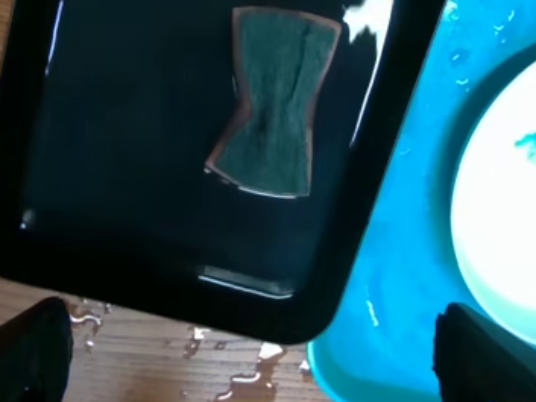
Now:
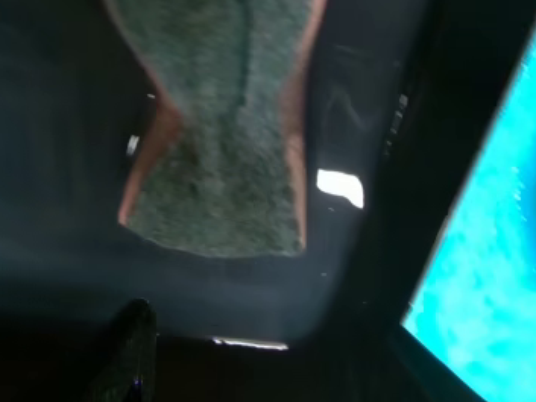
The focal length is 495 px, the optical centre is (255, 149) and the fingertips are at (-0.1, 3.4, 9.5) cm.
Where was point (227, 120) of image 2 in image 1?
[284, 105]
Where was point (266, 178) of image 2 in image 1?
[295, 145]
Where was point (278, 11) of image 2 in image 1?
[315, 55]
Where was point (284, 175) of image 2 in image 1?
[304, 146]
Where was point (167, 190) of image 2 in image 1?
[244, 143]
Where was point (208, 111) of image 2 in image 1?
[277, 98]
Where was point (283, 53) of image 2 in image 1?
[312, 79]
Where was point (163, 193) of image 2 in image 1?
[241, 144]
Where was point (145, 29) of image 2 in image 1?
[254, 55]
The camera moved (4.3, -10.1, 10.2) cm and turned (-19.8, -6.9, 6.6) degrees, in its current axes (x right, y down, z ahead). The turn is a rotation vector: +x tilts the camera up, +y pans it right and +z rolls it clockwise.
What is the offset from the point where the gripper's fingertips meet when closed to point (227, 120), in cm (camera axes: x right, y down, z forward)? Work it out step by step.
In image 1: (284, 105)
Lens distortion: small
With the camera's turn undone = (284, 105) rotated by (19.8, 6.9, -6.6) degrees = (334, -90)
Parallax in y = -90 - 120 = -210 px
Pixels from centre = -90 - 149 = -239 px
Depth = (focal length · move down - pixels from centre · move ahead) / parallax = (495 · (-10.1) - (-239) · 10.2) / (-210) = (-4999.5 - (-2437.8)) / (-210) = -2561.7 / (-210) = 12.2 cm
Right of the camera = (x - centre x) · depth / focal length = (227 - 255) · 12.2 / 495 = -0.7 cm
Down from the camera = (y - centre y) · depth / focal length = (120 - 149) · 12.2 / 495 = -0.7 cm
From the fingertips = (right, down, depth) - fingertips = (-0.7, -0.7, 12.2) - (-0.1, 3.4, 9.5) = (-0.6, -4.1, 2.7) cm
Would the fingertips close on that exact spot? no
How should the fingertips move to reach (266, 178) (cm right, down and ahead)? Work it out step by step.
In image 1: (295, 145)
Lens distortion: small
With the camera's turn undone = (295, 145) rotated by (19.8, 6.9, -6.6) degrees = (350, -44)
Parallax in y = -44 - 178 = -222 px
Pixels from centre = -44 - 149 = -193 px
Depth = (focal length · move down - pixels from centre · move ahead) / parallax = (495 · (-10.1) - (-193) · 10.2) / (-222) = (-4999.5 - (-1968.6)) / (-222) = -3030.9 / (-222) = 13.7 cm
Right of the camera = (x - centre x) · depth / focal length = (266 - 255) · 13.7 / 495 = 0.3 cm
Down from the camera = (y - centre y) · depth / focal length = (178 - 149) · 13.7 / 495 = 0.8 cm
From the fingertips = (right, down, depth) - fingertips = (0.3, 0.8, 13.7) - (-0.1, 3.4, 9.5) = (0.4, -2.6, 4.2) cm
Would the fingertips close on that exact spot? no
